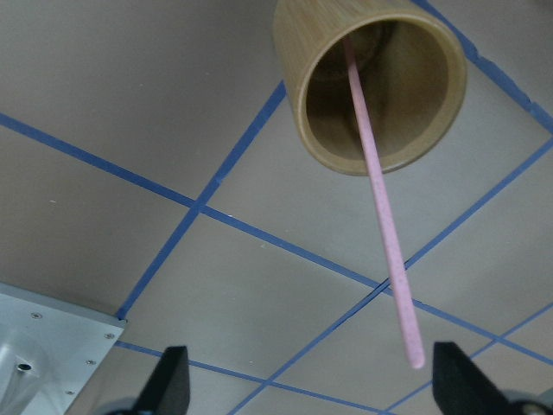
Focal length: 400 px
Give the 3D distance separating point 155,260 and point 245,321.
5.6 in
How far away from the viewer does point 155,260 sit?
16.1 in
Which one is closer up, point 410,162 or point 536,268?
point 410,162
